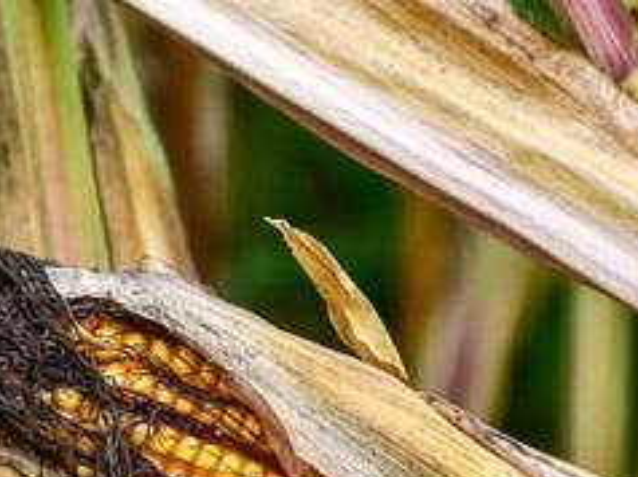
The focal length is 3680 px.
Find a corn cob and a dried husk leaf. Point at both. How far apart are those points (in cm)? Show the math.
Corn cob: pixel (105, 400), depth ≈ 71.2 cm
Dried husk leaf: pixel (344, 301), depth ≈ 74.6 cm
Difference across the image ≈ 5.2 cm
Depth difference = 74.6 − 71.2 = 3.4 cm
Straight-line distance = √(difference across the image² + depth difference²) = √(5.2² + 3.4²) = 6.2 cm
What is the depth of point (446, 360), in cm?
115.1
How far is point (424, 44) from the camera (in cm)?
75.1
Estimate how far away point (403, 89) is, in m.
0.749
